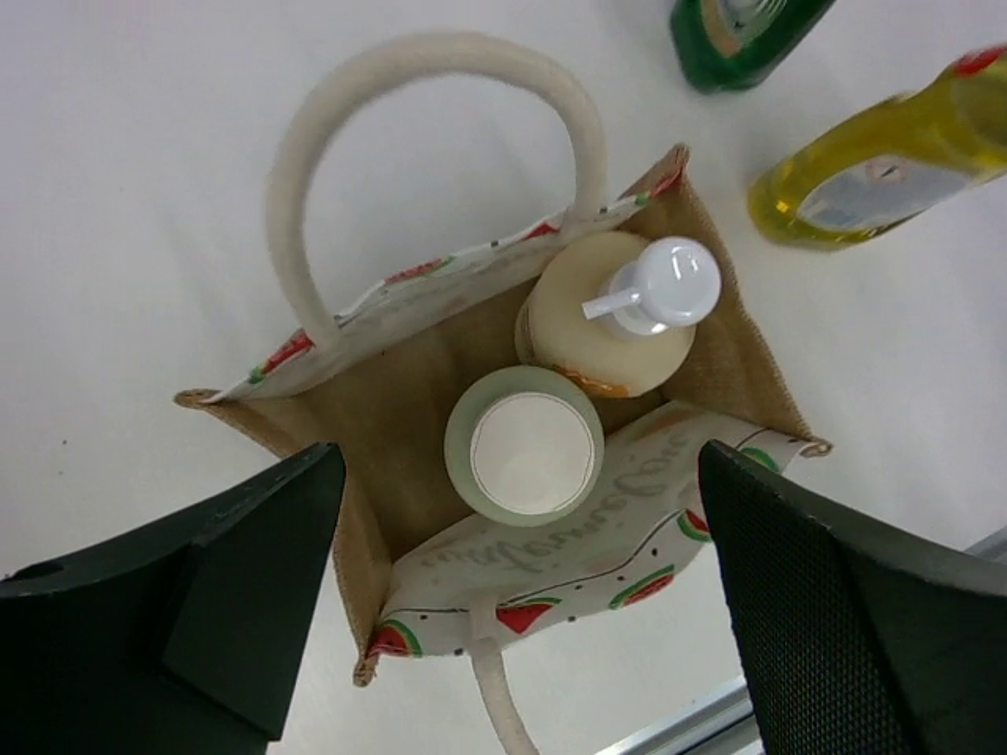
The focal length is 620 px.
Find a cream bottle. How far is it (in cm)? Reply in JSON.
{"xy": [634, 290], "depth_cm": 20.7}
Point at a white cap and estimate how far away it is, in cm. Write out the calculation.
Pixel: (669, 290)
Opposite edges: (629, 265), (687, 325)
Size in pixels = sqrt((687 - 629)^2 + (325 - 265)^2) = 83 px
Actual size ≈ 2.8 cm
Depth = focal length * actual size / size in pixels = 620 * 2.8 / 83 = 20.9 cm
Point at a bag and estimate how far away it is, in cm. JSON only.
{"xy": [394, 507], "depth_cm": 37.6}
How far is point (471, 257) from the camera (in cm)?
24.5
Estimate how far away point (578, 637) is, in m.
0.384
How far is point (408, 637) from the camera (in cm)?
23.4
